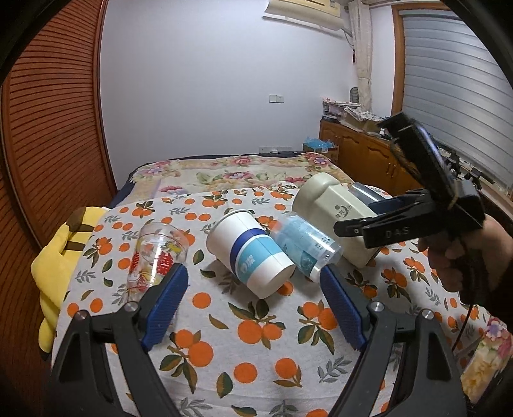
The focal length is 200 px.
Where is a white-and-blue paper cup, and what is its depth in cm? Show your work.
Pixel: (237, 241)
Opposite edges: (232, 271), (268, 235)
Size in pixels = sqrt((268 - 232)**2 + (271 - 235)**2) = 51 px
True size ~ 5.3 cm
Depth = focal length * true size / size in pixels = 200 * 5.3 / 51 = 20.8 cm
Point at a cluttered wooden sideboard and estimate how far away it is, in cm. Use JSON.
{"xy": [365, 158], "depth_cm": 152.6}
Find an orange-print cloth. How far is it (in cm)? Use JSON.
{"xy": [234, 353], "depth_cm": 14.8}
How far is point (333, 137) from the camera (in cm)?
193.5
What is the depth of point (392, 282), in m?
0.215
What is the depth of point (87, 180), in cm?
69.9
